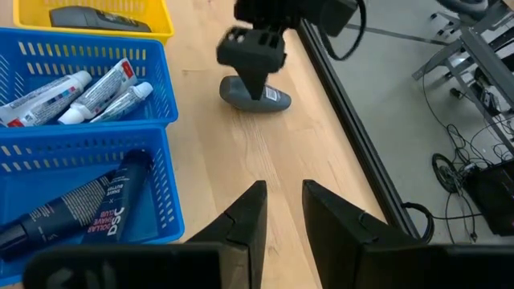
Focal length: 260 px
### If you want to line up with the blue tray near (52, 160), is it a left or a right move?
left

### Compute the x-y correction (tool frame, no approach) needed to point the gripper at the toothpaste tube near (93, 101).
left 18.8 centimeters, up 0.3 centimeters

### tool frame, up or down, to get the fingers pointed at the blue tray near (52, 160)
down

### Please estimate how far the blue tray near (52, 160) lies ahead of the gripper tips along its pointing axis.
12.5 centimeters

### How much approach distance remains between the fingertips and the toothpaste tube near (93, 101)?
18.0 centimeters

